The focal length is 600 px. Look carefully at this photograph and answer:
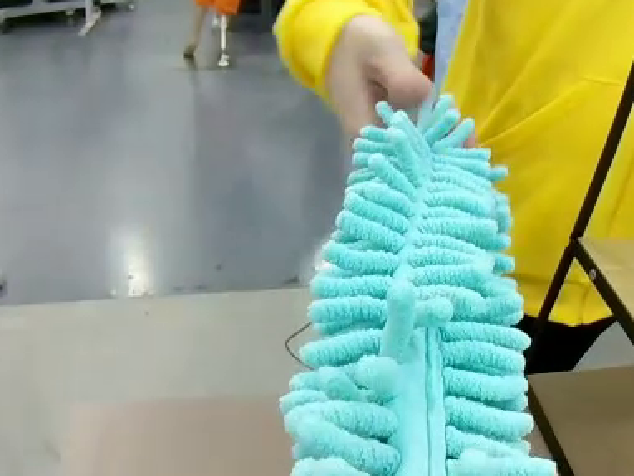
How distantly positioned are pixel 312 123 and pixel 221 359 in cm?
150.4

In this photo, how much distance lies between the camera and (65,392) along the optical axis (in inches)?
60.25

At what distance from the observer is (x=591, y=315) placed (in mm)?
711

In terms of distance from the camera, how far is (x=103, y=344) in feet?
5.507

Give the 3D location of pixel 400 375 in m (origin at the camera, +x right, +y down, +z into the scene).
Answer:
(0.017, 0.028, 0.120)

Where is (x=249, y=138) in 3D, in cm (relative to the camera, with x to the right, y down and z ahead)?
(-30.6, -45.2, 269.4)

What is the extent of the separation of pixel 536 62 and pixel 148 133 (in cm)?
240.1

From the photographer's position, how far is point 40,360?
5.293ft

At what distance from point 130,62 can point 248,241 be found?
6.406 feet

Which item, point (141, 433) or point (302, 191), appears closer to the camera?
point (141, 433)

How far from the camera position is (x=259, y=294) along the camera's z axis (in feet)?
6.139

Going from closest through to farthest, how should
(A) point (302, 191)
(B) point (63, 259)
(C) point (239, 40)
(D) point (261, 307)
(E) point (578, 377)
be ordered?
(E) point (578, 377) < (D) point (261, 307) < (B) point (63, 259) < (A) point (302, 191) < (C) point (239, 40)

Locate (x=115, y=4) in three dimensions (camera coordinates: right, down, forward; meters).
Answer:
(-1.622, -1.891, 4.409)

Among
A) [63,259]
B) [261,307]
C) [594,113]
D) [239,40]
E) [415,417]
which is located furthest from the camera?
[239,40]

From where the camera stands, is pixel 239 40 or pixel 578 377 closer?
pixel 578 377

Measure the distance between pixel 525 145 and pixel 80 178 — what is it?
2164 millimetres

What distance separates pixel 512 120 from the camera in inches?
24.10

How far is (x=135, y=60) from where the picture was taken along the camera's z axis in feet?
11.415

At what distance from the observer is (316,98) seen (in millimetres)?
3059

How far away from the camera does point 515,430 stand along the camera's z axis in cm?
11.6

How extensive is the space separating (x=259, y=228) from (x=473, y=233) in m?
2.015

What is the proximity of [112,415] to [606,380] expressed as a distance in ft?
1.495

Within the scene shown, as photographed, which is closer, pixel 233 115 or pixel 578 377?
pixel 578 377
